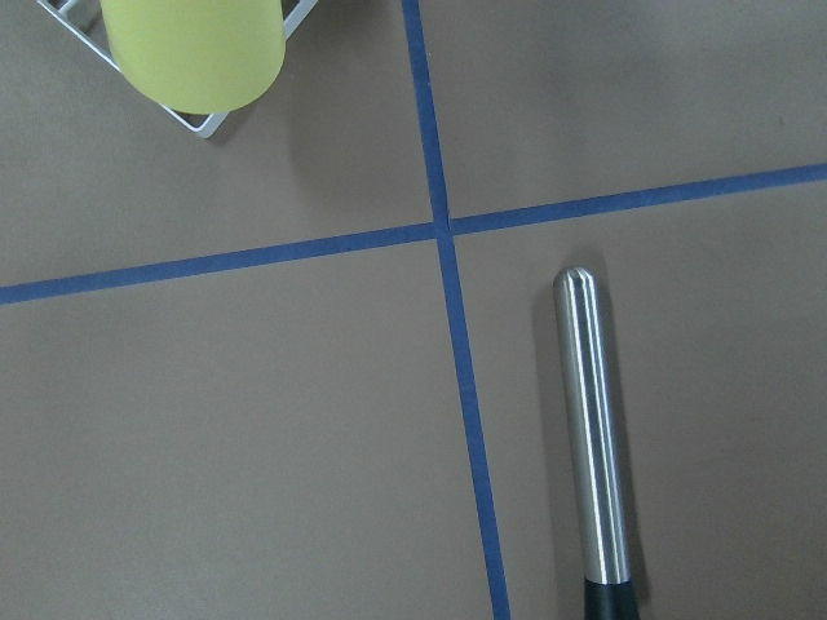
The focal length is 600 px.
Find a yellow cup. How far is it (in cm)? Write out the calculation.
Position in the image: (202, 57)
Edge pixels: (114, 56), (283, 56)
Size in the image = 283 - 114 = 169 px
True size ~ 6.9 cm
Depth = focal length * true size / size in the image = 600 * 6.9 / 169 = 24.5 cm
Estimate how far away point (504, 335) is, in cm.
35.0
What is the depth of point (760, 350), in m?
0.350
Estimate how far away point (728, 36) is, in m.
0.350
